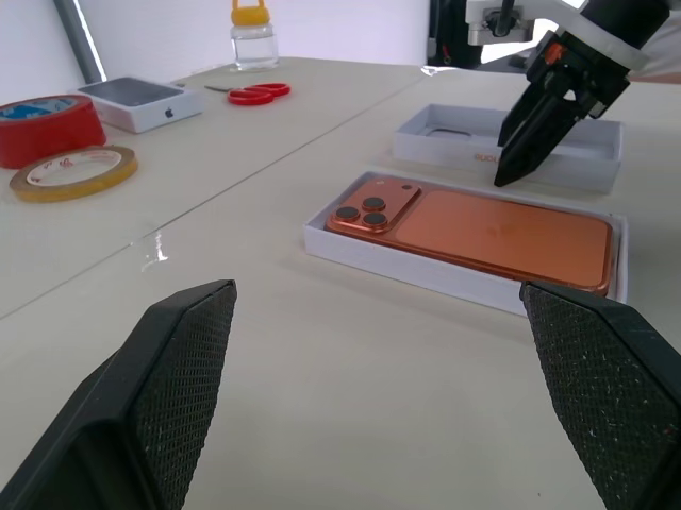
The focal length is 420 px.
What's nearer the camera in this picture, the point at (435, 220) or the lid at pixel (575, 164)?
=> point at (435, 220)
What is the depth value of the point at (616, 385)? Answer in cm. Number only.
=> 6.8
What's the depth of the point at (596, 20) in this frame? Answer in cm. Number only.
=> 25.2
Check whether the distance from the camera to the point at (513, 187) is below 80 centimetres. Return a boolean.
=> true
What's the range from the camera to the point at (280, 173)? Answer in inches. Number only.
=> 14.7
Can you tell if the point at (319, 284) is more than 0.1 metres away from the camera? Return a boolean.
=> true
